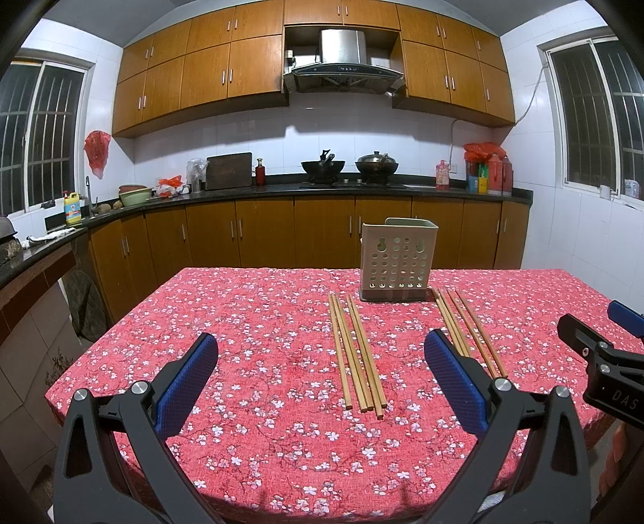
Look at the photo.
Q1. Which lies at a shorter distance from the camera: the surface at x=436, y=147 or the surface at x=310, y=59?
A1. The surface at x=310, y=59.

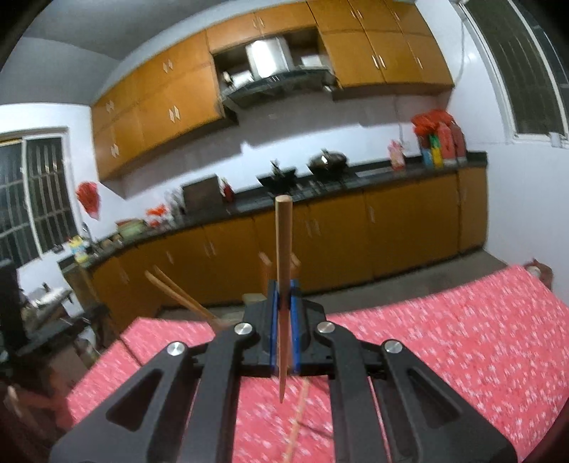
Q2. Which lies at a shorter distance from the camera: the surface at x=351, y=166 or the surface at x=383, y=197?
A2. The surface at x=383, y=197.

